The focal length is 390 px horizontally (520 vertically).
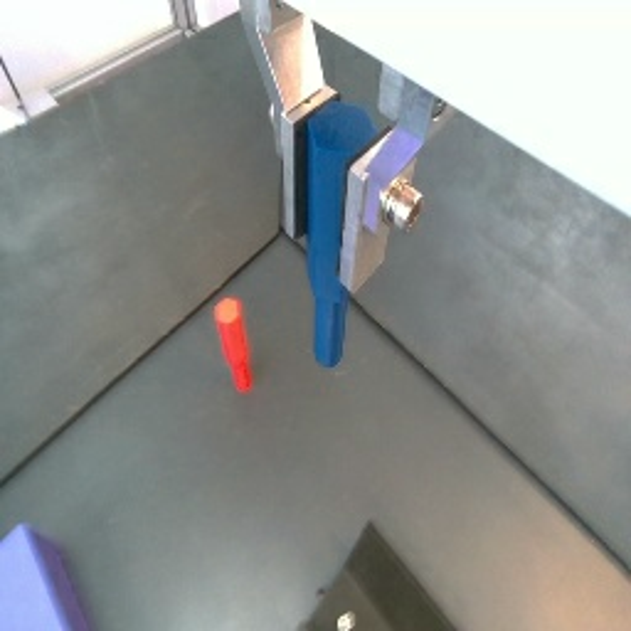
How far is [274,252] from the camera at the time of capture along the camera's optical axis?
0.52 meters

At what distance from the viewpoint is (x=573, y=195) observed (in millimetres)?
319

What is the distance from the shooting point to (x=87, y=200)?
39.6 centimetres

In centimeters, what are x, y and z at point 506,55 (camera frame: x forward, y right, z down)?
(6.6, 3.4, -3.4)

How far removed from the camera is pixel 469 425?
1.311ft

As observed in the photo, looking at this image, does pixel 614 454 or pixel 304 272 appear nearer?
pixel 614 454

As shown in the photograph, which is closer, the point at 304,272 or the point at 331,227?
the point at 331,227

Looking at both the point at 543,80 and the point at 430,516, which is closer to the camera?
the point at 543,80

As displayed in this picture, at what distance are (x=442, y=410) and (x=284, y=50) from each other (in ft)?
1.14

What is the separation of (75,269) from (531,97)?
431 millimetres

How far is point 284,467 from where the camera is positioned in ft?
1.25

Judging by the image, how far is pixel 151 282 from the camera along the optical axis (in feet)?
1.43

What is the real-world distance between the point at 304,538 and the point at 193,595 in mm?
102

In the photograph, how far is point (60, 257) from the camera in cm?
38.7

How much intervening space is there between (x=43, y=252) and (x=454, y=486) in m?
0.44

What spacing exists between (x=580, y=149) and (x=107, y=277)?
434mm

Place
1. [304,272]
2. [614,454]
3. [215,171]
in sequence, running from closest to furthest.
[614,454] → [215,171] → [304,272]

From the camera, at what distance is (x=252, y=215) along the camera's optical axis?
50.1 centimetres

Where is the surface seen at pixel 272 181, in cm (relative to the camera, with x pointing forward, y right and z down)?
(51.3, -4.7, -13.7)

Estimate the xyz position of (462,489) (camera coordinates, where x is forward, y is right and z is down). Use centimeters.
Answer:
(37.0, 14.8, 12.4)

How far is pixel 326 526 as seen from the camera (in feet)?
1.17

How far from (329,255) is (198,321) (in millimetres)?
343

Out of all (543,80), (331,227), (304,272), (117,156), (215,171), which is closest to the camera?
(543,80)
